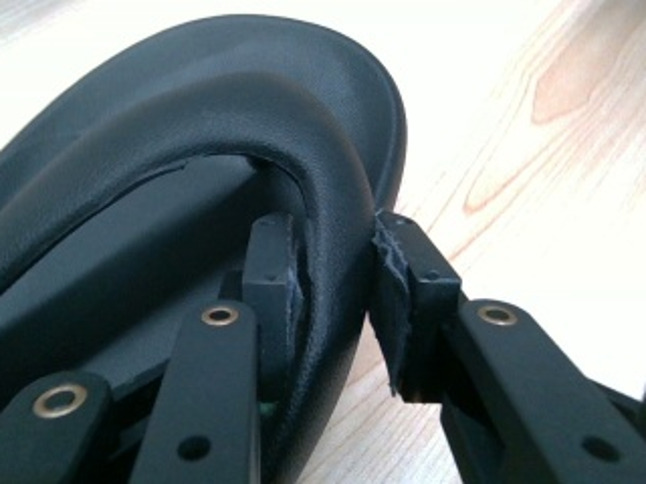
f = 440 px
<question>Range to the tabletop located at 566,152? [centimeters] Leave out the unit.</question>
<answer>19.3</answer>
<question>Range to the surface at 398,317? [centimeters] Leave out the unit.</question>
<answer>8.2</answer>
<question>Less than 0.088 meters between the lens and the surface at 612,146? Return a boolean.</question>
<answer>false</answer>
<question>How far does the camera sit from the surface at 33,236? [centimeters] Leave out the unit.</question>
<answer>8.4</answer>
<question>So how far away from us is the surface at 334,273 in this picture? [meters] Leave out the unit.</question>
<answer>0.089</answer>
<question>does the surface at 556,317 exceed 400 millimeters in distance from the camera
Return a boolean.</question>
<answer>false</answer>
